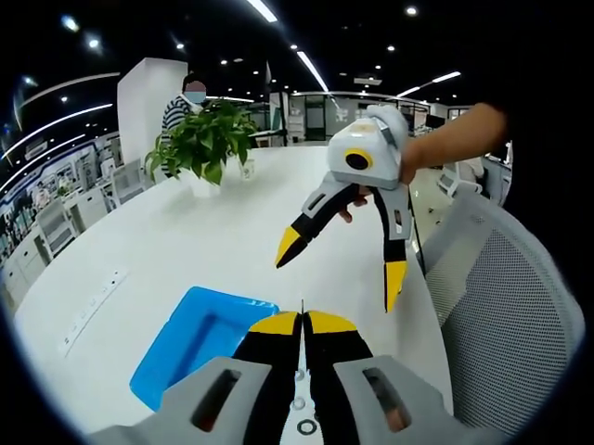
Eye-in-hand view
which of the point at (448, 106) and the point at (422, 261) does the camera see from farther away the point at (448, 106)
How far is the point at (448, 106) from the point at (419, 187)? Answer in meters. 4.22 m
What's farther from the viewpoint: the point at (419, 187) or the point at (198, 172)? the point at (419, 187)
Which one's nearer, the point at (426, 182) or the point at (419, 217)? the point at (419, 217)
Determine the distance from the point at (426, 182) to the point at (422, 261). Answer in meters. 3.85 m
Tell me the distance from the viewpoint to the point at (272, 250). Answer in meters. 0.37 m
